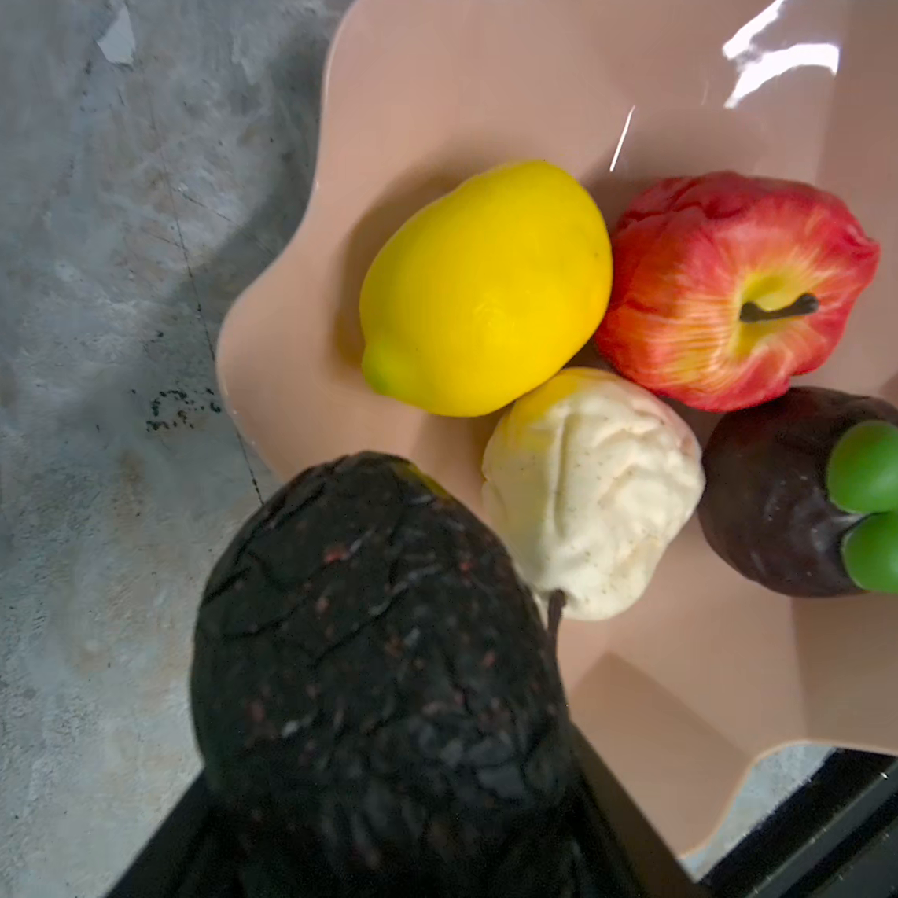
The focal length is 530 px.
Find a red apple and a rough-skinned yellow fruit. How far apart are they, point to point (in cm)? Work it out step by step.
Red apple: at (747, 260), depth ~ 13.5 cm
Rough-skinned yellow fruit: at (490, 280), depth ~ 13.6 cm
Gap in the image plane ~ 6.6 cm
Depth gap = 13.6 - 13.5 = 0.1 cm
Straight-line distance = sqrt(gap in the image plane**2 + depth gap**2) = sqrt(6.6**2 + 0.1**2) = 6.6 cm
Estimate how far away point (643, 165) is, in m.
0.189
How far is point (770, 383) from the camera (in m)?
0.144
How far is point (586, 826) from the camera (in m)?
0.070
